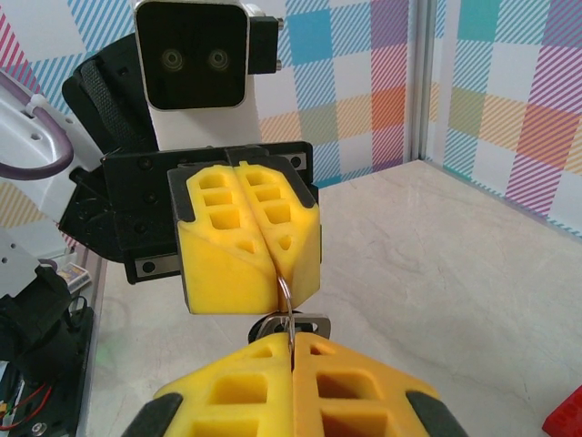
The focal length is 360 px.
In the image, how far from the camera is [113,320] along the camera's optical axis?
52.7cm

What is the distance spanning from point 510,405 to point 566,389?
6.1 centimetres

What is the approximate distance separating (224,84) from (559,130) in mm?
608

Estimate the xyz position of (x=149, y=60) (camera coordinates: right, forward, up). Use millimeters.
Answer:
(-55, 142, 64)

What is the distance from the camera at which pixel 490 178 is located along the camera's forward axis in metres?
0.707

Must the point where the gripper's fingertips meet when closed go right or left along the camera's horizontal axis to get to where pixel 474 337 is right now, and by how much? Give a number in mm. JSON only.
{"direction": "right", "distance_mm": 221}

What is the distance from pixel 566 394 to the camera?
353 mm

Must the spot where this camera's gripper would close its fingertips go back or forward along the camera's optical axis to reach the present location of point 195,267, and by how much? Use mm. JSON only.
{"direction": "forward", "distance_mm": 20}

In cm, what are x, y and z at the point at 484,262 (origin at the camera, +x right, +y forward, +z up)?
(29.2, 52.4, -6.3)

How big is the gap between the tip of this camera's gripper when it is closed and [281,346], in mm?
12

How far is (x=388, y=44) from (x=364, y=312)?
57.2 cm

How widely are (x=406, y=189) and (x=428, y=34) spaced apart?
0.327 metres

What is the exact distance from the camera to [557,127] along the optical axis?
554 mm

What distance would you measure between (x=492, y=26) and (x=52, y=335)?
0.808 meters

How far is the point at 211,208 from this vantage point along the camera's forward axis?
12.2 cm

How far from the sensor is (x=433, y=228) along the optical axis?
609 mm

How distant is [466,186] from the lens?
0.711 m

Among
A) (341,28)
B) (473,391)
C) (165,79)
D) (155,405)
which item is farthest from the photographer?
(341,28)

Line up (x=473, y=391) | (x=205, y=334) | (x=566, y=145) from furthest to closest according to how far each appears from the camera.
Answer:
(x=566, y=145) → (x=205, y=334) → (x=473, y=391)

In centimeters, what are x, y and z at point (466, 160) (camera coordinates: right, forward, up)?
(38.2, 75.3, 12.5)

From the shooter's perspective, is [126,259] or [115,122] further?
[115,122]

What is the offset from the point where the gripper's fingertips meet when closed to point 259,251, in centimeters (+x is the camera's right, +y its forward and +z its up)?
(-1.0, 1.4, 2.6)

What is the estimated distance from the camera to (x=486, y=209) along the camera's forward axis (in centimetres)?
63.5

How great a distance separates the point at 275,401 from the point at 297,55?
28.40 inches

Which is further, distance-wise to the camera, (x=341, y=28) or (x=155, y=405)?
(x=341, y=28)

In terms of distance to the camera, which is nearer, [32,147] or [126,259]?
[126,259]

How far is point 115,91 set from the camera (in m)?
0.206
